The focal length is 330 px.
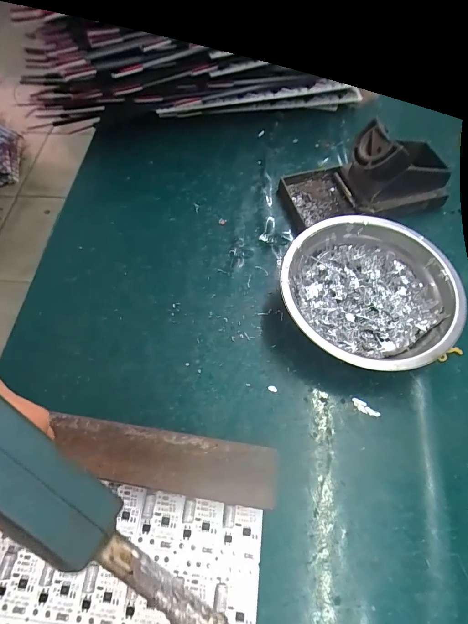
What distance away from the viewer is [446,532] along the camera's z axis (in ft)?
0.657

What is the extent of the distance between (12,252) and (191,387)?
1375 mm

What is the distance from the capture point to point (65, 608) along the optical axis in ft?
0.611

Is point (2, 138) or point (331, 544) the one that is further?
point (2, 138)

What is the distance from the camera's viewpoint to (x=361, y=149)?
0.916 feet

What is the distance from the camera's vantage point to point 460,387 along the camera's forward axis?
0.242 metres

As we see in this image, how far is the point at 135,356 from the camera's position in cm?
25.6

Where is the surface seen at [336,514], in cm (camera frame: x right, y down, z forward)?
(6.5, 12.8, 20.6)

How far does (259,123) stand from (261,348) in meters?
0.267

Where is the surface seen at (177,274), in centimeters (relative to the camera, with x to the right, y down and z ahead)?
(-5.0, -3.3, 29.0)

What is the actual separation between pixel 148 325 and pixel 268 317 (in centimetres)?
9.9

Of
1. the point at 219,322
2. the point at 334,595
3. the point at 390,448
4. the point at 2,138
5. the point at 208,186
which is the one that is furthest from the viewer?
the point at 2,138

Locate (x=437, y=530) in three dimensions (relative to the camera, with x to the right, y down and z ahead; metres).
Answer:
(0.125, 0.134, 0.200)

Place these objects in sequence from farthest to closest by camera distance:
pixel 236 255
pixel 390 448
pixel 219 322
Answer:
pixel 236 255 → pixel 219 322 → pixel 390 448

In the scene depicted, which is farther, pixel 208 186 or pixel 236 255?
pixel 208 186

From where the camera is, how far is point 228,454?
0.207 m

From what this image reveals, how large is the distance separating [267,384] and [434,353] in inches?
4.47

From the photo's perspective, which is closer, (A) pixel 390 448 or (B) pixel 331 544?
(B) pixel 331 544

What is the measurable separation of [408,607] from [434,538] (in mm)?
40

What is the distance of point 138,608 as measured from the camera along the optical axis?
0.609ft

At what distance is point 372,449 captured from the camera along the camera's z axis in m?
0.222

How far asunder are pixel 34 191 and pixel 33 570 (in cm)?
159.8

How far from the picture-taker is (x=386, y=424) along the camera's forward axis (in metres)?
0.229
